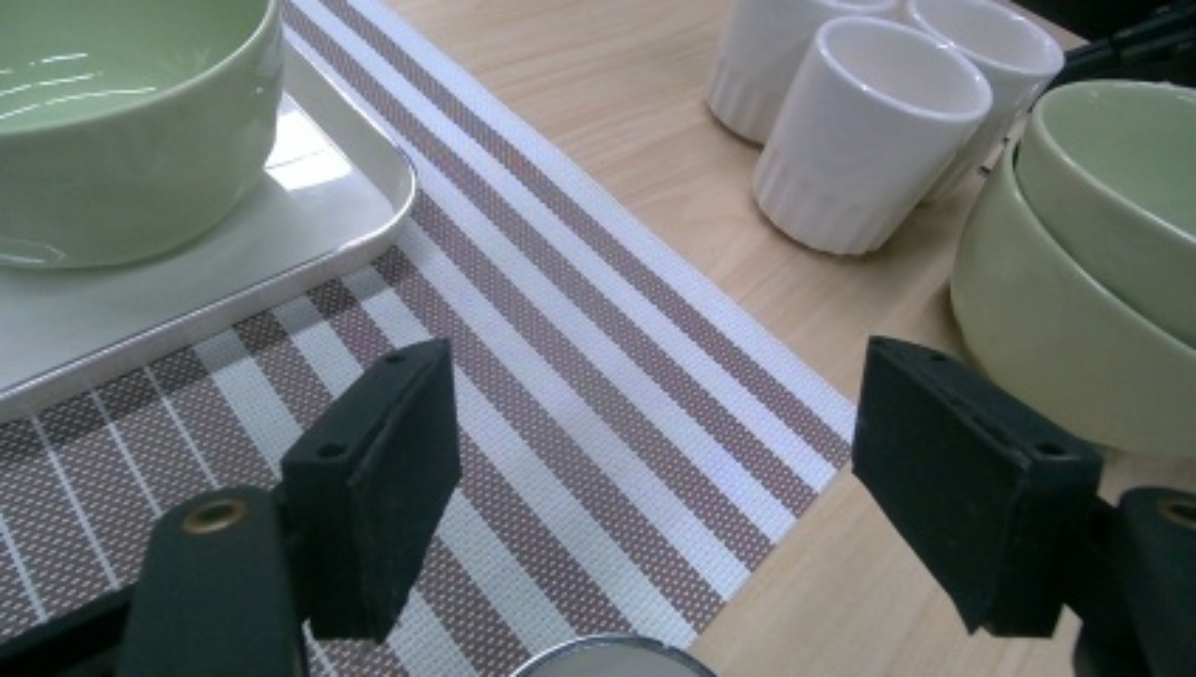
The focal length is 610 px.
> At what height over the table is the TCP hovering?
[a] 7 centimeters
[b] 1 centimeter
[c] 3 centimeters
a
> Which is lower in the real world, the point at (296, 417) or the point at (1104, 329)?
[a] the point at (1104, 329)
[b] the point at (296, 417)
b
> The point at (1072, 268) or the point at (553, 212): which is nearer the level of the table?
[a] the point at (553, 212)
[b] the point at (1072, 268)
a
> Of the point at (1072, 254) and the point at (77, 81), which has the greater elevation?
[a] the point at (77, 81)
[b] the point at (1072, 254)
b
